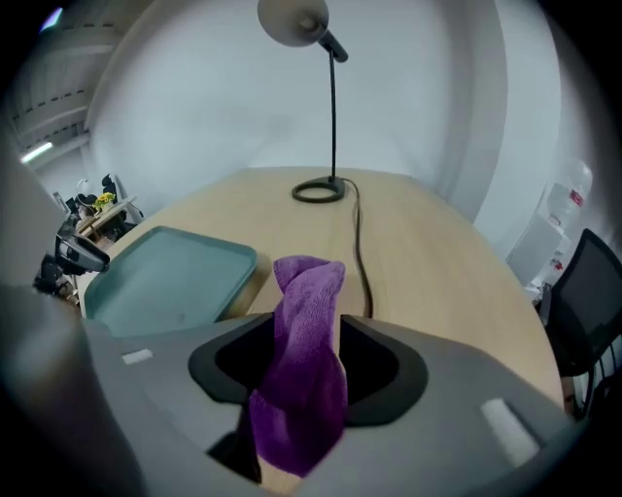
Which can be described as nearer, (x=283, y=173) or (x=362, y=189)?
(x=362, y=189)

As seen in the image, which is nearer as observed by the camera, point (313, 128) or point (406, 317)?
point (406, 317)

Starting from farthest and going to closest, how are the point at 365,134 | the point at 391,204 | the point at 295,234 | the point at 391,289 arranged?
1. the point at 365,134
2. the point at 391,204
3. the point at 295,234
4. the point at 391,289

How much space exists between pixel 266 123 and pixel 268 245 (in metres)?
0.759

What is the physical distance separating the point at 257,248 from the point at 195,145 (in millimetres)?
1092

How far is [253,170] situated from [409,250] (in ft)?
2.557

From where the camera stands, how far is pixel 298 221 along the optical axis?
0.869 ft

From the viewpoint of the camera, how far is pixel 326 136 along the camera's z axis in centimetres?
60.4

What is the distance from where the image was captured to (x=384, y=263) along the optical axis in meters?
0.180

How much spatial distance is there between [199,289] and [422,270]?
28.3cm

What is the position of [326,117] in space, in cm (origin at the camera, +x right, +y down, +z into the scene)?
(6.7, -60.0, 55.1)

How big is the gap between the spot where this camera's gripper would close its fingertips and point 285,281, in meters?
0.030

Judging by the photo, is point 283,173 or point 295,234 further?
point 283,173

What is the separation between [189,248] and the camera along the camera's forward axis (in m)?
0.202

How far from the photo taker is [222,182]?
54.7cm

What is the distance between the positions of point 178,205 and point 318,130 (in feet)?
2.189

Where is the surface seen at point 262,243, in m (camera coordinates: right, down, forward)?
(-0.074, -0.005, 0.217)

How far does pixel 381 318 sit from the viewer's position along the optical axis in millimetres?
124

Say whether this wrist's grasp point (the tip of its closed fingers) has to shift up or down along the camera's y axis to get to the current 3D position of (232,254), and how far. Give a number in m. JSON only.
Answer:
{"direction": "up", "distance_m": 0.041}

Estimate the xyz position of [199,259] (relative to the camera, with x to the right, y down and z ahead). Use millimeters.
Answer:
(-164, 19, 184)

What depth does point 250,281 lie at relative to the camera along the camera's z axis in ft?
0.530

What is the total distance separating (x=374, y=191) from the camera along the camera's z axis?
1.301ft

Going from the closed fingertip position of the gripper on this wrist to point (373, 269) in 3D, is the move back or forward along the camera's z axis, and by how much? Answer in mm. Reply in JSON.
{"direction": "forward", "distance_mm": 67}

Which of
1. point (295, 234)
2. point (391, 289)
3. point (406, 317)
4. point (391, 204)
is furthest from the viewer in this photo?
point (391, 204)

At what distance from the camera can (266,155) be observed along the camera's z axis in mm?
706

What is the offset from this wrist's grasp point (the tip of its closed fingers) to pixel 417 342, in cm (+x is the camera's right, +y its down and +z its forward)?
(5.4, -1.1, -5.7)

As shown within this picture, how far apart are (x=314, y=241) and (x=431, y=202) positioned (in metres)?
0.394
